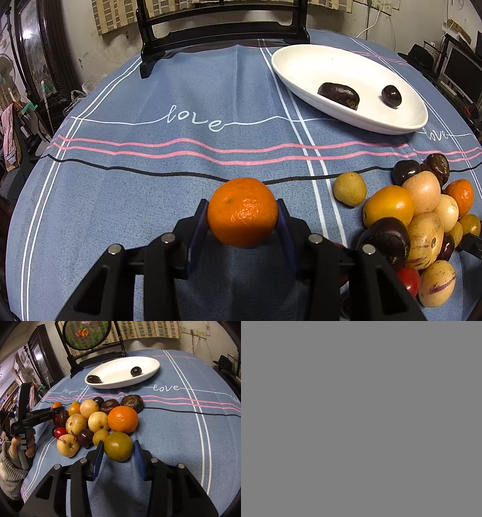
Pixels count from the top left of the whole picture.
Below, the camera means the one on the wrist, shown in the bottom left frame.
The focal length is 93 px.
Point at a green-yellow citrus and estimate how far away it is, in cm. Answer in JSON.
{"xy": [118, 446], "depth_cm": 10.1}
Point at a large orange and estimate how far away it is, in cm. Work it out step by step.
Location: (122, 419)
Edge pixels: (107, 416), (138, 422)
Size in the image = √((138 - 107)² + (422 - 416)²) = 32 px
Actual size ≈ 4.4 cm
Distance from the camera = focal length · actual size / size in the image = 93 · 4.4 / 32 = 12.8 cm
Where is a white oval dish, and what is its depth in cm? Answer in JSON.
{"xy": [114, 366], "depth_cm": 35.2}
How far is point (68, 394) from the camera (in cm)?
31.3
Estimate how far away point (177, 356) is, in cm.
29.6
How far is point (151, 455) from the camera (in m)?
0.085
